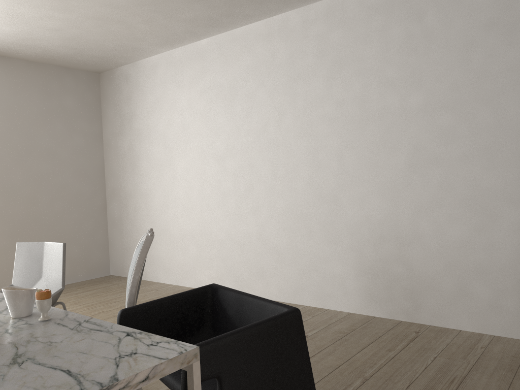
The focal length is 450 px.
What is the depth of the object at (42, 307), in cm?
151.7
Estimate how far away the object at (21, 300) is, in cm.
161.0
